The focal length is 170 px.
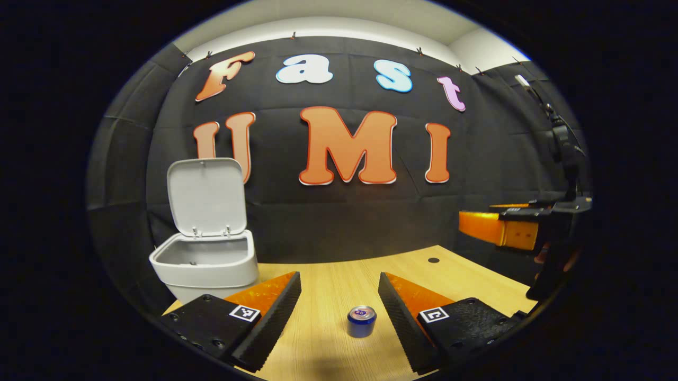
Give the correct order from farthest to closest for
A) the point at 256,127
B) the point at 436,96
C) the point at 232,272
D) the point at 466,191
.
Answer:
1. the point at 466,191
2. the point at 436,96
3. the point at 256,127
4. the point at 232,272

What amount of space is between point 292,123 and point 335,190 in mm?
347

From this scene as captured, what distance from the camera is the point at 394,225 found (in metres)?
0.73

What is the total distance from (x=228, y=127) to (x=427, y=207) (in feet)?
3.26

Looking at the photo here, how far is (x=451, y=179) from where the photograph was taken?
0.75 metres

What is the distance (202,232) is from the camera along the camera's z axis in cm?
34.0

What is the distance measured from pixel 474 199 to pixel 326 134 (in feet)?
3.15

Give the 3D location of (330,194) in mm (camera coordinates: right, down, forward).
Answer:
(-32, 8, 662)

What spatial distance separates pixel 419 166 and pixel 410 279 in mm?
561

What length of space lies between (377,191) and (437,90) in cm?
74.3

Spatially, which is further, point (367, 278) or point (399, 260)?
point (399, 260)

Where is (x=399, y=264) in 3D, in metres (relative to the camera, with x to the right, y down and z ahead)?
(0.287, 0.385, 0.699)

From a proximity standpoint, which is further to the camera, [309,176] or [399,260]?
[399,260]

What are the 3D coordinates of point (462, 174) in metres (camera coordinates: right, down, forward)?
(0.684, -0.116, 0.755)

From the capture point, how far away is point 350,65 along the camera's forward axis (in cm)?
58.7

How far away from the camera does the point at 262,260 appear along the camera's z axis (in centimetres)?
67.9

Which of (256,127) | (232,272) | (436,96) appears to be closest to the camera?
(232,272)

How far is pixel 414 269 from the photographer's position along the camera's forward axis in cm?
63.5

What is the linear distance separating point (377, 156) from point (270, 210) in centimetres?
49.3

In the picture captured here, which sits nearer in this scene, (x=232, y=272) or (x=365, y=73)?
(x=232, y=272)

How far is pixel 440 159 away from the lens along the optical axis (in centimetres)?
70.5

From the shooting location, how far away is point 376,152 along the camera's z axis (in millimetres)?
649

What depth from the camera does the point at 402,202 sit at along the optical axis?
0.72 meters
